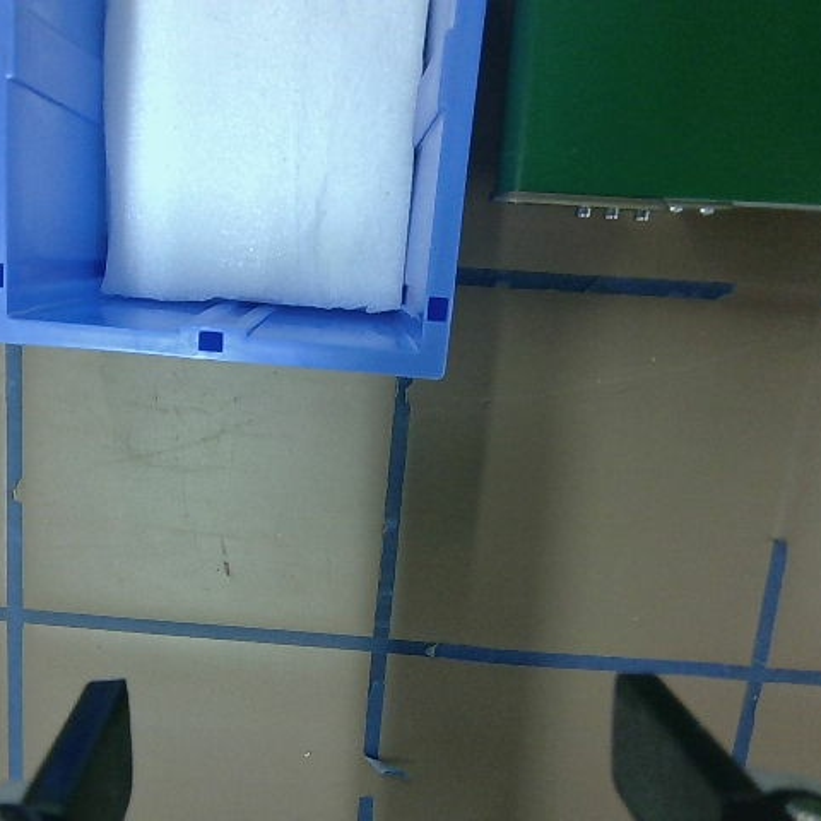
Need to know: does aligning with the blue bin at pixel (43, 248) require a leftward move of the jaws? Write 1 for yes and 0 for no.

1

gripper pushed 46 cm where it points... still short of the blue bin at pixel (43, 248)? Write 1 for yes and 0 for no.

0

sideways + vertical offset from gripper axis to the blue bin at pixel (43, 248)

left 13.6 cm, up 11.0 cm

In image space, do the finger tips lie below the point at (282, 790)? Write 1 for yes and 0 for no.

0

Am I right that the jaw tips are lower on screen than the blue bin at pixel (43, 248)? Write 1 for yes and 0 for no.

1

